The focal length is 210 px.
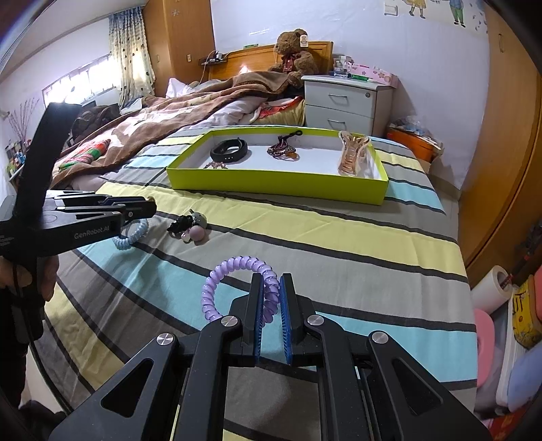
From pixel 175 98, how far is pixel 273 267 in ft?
5.43

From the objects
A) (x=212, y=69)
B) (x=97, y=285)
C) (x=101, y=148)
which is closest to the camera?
(x=97, y=285)

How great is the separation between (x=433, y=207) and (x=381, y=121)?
3.187 ft

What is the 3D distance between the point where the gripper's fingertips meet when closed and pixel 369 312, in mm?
78

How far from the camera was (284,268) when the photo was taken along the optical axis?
169 millimetres

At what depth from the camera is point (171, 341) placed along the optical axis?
6.4 cm

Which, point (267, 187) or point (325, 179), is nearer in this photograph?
point (325, 179)

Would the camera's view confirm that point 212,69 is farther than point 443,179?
Yes

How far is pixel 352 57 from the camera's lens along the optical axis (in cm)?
95.4

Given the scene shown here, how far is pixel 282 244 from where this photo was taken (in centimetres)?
18.7

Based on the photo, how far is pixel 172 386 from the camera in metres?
0.05

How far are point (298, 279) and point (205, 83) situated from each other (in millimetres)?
2107

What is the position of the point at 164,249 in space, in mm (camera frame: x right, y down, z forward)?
(-106, 22, 191)

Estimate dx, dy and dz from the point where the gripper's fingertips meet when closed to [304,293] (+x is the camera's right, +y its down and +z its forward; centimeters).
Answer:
(2.5, 1.3, 2.2)

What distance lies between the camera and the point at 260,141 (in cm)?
34.4

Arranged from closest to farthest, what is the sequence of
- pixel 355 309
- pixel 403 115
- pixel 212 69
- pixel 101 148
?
1. pixel 355 309
2. pixel 101 148
3. pixel 403 115
4. pixel 212 69

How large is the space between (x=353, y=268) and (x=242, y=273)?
9.3 centimetres

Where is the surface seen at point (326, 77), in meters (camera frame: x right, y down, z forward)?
(0.291, -0.776, 0.841)

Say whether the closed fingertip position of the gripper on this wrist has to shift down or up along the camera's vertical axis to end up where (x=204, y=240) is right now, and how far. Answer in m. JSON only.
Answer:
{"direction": "up", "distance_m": 0.024}

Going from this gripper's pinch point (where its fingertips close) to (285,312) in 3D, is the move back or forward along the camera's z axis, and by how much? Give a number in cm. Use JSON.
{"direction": "back", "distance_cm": 4.2}

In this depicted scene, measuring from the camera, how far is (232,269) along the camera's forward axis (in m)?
0.14

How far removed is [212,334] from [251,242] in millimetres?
126

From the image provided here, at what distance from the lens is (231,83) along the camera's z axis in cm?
113.7

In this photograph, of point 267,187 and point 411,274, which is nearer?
point 411,274

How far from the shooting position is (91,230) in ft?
0.35

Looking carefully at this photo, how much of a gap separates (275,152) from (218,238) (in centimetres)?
17.8

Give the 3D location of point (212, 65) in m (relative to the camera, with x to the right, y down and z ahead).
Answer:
(-0.611, -1.742, 1.676)
